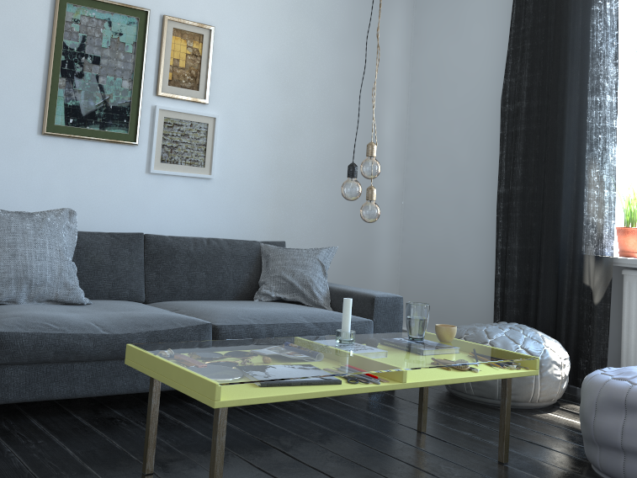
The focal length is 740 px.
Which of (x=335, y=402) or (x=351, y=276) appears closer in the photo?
(x=335, y=402)

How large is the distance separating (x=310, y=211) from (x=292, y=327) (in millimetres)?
1626

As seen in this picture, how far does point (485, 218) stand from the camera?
5022 millimetres

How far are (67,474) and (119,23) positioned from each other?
268cm

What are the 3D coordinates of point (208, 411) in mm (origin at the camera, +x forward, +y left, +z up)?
(3291, 477, -739)

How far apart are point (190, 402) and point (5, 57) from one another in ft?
6.73

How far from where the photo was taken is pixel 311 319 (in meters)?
3.74

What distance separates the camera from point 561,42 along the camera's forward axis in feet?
14.5

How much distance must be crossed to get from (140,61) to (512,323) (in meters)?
2.59

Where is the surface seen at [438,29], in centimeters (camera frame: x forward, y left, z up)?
(541, -90, 156)

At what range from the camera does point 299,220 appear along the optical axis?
16.6ft

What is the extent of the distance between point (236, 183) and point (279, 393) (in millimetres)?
2722

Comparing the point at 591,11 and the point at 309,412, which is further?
the point at 591,11

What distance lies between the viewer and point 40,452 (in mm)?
2603

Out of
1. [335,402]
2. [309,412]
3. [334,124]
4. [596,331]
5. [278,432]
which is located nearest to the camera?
[278,432]

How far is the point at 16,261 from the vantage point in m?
3.27

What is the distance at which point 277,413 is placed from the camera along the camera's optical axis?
132 inches

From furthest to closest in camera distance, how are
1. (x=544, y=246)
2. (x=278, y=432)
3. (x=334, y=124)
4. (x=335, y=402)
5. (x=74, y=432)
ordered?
(x=334, y=124) > (x=544, y=246) > (x=335, y=402) > (x=278, y=432) > (x=74, y=432)

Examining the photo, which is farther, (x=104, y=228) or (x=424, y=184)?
(x=424, y=184)

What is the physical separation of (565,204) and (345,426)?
78.5 inches

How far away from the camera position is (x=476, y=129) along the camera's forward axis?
5.10 metres

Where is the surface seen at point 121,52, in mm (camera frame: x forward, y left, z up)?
(4209, 1151, 1085)

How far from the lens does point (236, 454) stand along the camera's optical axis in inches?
109
